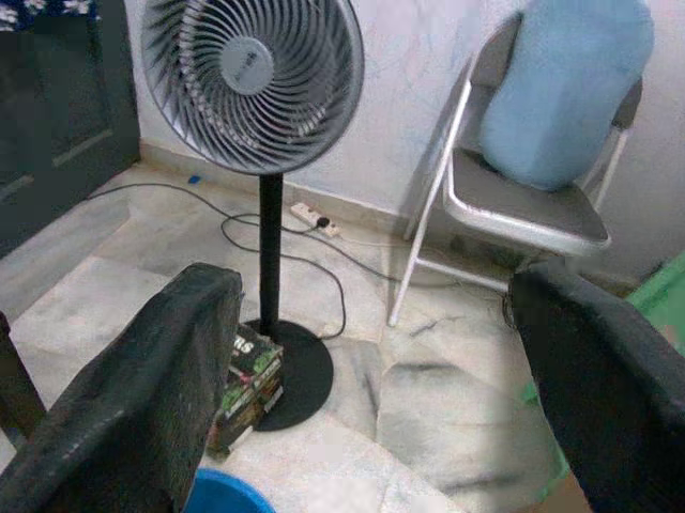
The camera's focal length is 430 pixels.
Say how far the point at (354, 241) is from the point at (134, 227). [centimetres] approx. 63.2 centimetres
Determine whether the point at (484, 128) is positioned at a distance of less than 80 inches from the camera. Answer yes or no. yes
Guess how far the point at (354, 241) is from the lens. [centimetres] approx. 133.8 centimetres
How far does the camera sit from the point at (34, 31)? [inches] approx. 37.3 inches
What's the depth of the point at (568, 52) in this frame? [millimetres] approx. 933 millimetres
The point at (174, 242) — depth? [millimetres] approx. 1194 millimetres
